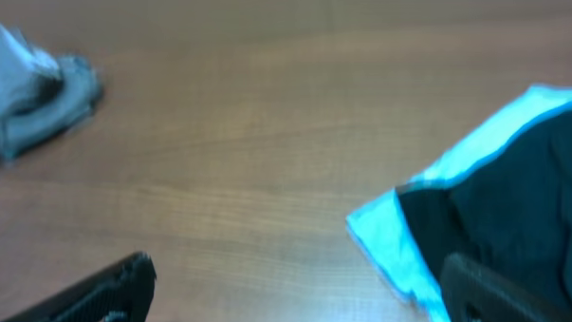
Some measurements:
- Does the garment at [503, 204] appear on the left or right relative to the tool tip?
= right
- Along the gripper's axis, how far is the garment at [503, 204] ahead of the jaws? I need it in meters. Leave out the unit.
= 0.202
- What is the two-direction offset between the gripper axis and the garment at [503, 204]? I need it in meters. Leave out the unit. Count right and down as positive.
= [0.217, 0.109]
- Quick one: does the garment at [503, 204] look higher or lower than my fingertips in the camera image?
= higher
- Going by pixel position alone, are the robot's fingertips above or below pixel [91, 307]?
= above
